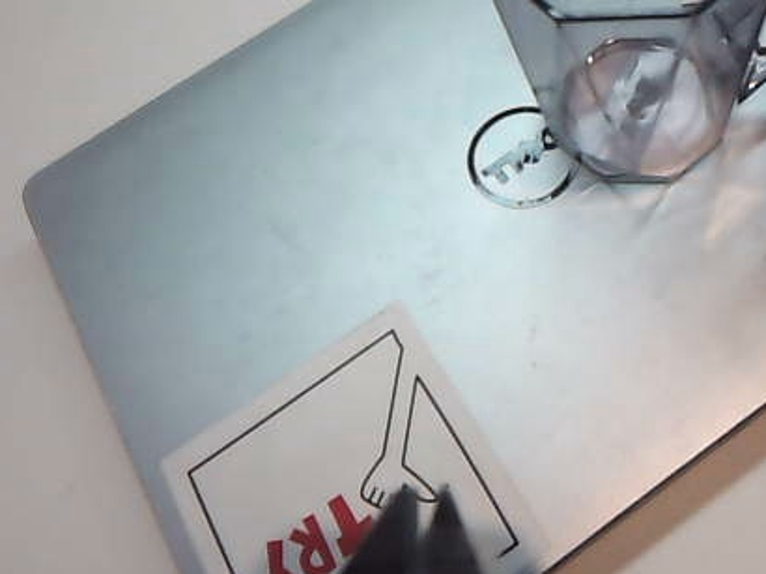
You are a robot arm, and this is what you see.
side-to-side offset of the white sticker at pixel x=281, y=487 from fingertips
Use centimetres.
6.1 cm to the left.
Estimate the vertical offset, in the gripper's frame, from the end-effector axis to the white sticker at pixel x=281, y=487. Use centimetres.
13.0 cm down.
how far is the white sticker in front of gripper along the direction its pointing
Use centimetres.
~11.8 cm.
